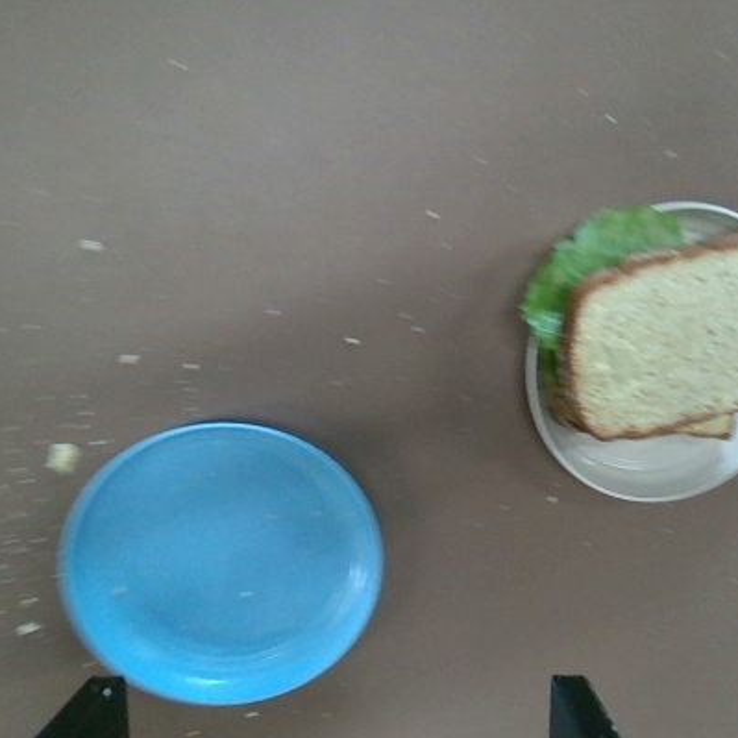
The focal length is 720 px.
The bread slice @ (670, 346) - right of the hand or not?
Yes.
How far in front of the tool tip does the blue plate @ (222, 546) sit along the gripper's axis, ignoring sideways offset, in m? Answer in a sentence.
Along the gripper's pointing direction, the blue plate @ (222, 546) lies ahead of the fingertips by 0.304m.
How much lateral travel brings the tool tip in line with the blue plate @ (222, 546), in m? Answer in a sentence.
The lateral move that lines the hand up with the blue plate @ (222, 546) is 0.098m to the left.
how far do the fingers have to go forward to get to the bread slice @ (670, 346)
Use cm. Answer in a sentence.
The axial distance from the jaws to the bread slice @ (670, 346) is 27.8cm.
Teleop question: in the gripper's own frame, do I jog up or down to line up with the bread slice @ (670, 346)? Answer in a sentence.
To aim directly at the bread slice @ (670, 346), the end effector must shift, in its own frame, up.
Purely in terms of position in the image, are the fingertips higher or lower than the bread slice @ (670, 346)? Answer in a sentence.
The fingertips are lower in the image.
